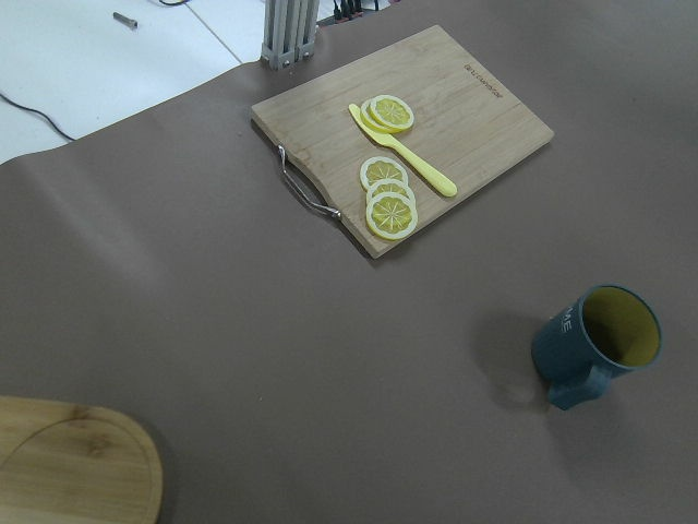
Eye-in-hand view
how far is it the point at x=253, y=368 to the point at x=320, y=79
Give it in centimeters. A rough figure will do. Approximately 38cm
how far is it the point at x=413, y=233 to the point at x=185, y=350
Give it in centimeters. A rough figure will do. Approximately 27cm
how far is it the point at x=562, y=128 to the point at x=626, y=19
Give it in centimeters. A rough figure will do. Approximately 34cm
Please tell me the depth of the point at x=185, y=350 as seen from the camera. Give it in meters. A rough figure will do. Approximately 0.47m
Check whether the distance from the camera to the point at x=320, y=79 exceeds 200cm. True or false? False
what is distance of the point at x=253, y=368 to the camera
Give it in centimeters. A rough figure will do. Approximately 48cm
